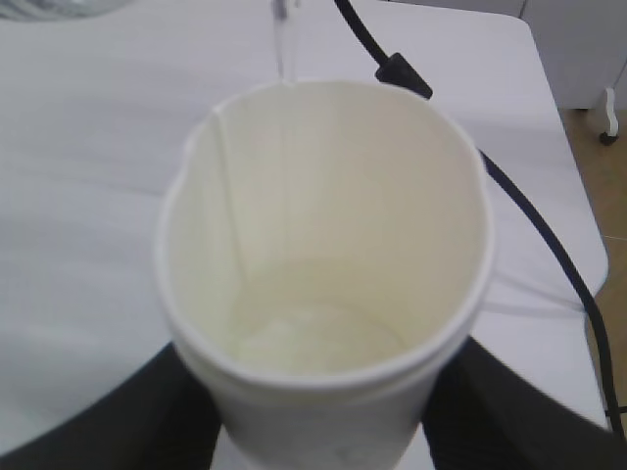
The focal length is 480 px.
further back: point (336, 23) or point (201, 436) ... point (336, 23)
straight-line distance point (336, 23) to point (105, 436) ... 500 millimetres
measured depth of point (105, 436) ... 68 millimetres
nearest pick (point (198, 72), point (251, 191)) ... point (251, 191)
